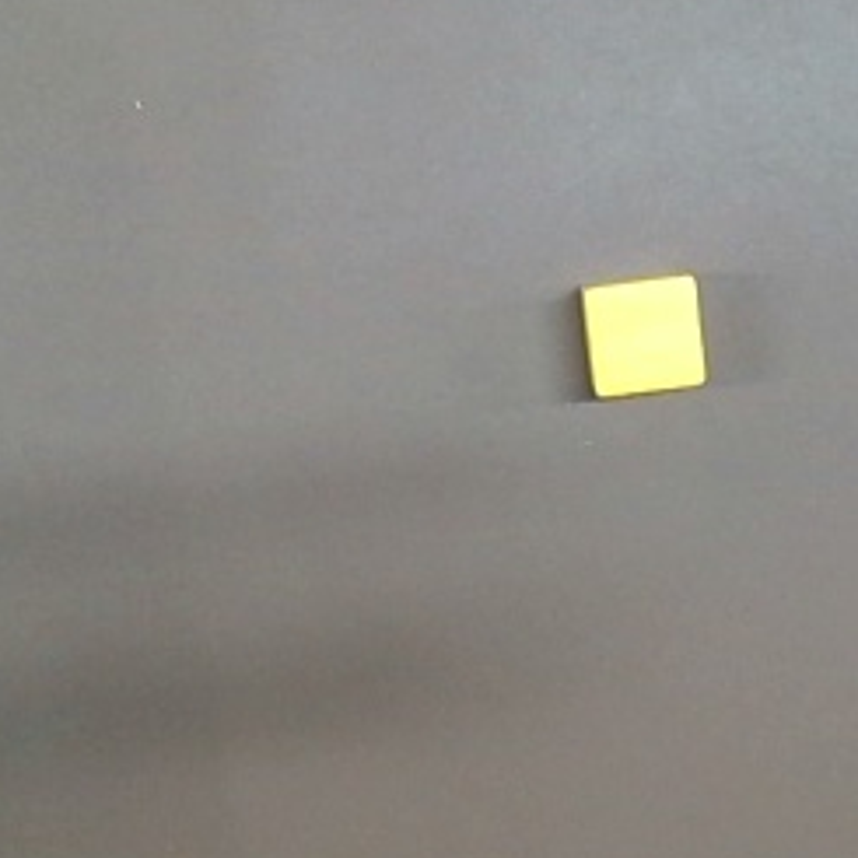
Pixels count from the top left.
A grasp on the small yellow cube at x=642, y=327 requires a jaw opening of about 5.0 cm.
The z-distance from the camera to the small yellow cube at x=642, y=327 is 63.1 cm.
